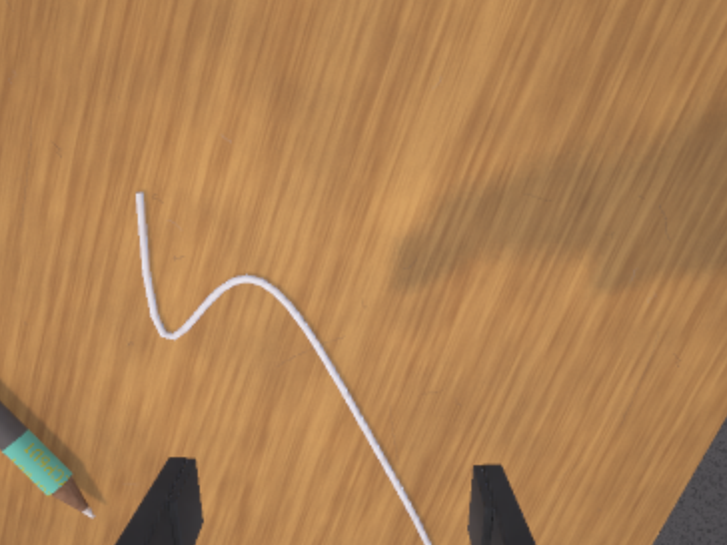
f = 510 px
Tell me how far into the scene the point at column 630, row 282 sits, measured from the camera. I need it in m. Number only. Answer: 0.230
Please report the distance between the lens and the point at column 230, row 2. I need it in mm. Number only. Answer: 201
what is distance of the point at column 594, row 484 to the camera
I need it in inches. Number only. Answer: 10.2
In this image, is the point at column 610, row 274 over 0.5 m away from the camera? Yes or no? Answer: No.
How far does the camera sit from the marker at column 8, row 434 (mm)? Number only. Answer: 244
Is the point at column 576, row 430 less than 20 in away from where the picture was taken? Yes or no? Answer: Yes.
